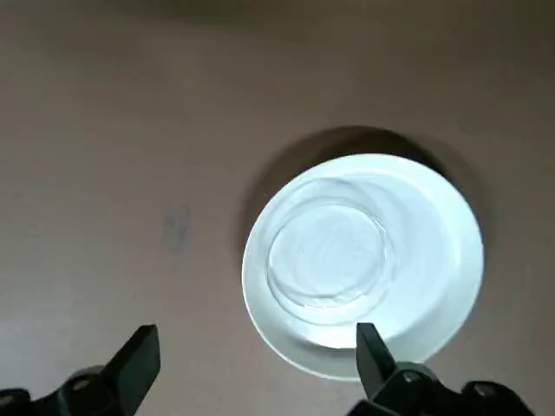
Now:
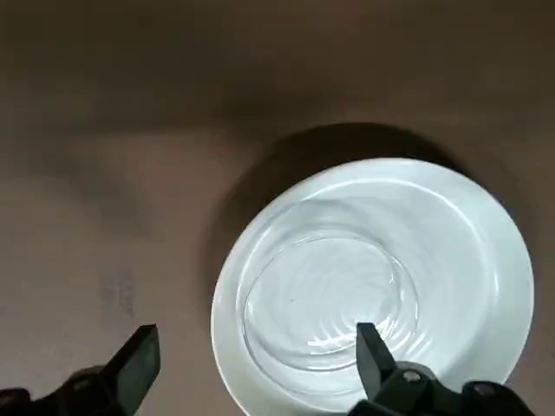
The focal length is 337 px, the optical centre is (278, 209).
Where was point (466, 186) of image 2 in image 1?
[440, 182]
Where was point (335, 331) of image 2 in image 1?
[330, 281]
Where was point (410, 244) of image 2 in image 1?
[395, 221]
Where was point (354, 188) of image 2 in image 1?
[359, 173]
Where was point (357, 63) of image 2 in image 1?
[373, 85]
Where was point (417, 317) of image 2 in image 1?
[394, 279]
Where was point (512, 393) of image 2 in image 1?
on the gripper
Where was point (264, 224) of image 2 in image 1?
[291, 190]
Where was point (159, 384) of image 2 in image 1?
[195, 302]
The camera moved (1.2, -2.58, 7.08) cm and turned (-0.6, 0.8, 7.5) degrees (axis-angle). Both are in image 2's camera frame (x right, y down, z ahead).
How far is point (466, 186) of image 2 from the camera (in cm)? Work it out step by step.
Match in image 1: (440, 182)
Lens distortion: small
With the camera's turn undone = (440, 182) rotated by (0.6, -0.8, -7.5) degrees = (429, 158)
Parallax in x = 429 - 466 = -37 px
Pixels from centre = 429 - 278 = 151 px
Depth = (focal length × move right - pixels from centre × move ahead) / parallax = (337 × 1.2 - 151 × 7.08) / (-37) = (404.4 - 1069.08) / (-37) = -664.68 / (-37) = 18.0 cm
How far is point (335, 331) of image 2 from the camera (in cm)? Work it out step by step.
Match in image 1: (330, 281)
Lens distortion: small
With the camera's turn undone = (330, 281) rotated by (0.6, -0.8, -7.5) degrees = (334, 270)
Parallax in y = 270 - 331 = -61 px
Pixels from centre = 270 - 209 = 61 px
Depth = (focal length × move down - pixels from centre × move ahead) / parallax = (337 × (-2.58) - 61 × 7.08) / (-61) = (-869.46 - 431.88) / (-61) = -1301.34 / (-61) = 21.3 cm
